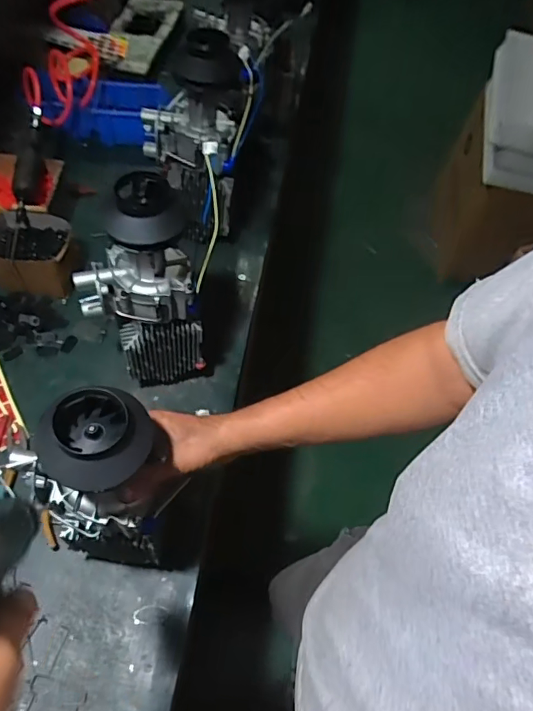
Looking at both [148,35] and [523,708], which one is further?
[148,35]

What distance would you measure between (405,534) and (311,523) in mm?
1264

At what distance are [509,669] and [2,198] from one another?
42.96 inches

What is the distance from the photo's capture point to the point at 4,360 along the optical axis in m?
0.831

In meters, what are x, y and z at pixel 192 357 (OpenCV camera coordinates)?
(-0.121, 0.007, 0.798)

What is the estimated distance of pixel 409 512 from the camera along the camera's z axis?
274mm

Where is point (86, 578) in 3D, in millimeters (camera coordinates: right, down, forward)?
(-253, 313, 642)

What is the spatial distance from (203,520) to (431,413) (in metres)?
1.056

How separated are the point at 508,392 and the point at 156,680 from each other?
574 millimetres

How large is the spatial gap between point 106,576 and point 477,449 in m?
0.575

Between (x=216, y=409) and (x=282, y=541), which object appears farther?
(x=282, y=541)

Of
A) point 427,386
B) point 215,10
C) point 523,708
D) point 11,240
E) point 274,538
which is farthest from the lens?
point 274,538

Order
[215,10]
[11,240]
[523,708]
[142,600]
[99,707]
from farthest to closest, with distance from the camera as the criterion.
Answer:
1. [215,10]
2. [11,240]
3. [142,600]
4. [99,707]
5. [523,708]

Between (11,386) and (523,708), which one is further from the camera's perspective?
(11,386)

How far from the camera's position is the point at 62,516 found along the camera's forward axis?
0.504m

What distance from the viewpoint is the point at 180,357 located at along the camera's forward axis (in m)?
0.791

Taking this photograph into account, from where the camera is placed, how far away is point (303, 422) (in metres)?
0.487

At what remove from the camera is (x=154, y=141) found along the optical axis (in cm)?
93.6

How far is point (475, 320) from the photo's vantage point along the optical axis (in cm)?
38.5

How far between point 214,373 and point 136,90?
0.753m

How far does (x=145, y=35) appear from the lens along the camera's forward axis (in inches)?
56.37

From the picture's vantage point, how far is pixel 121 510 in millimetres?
500

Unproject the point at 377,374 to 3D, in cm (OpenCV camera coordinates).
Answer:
(9.7, 2.1, 46.9)
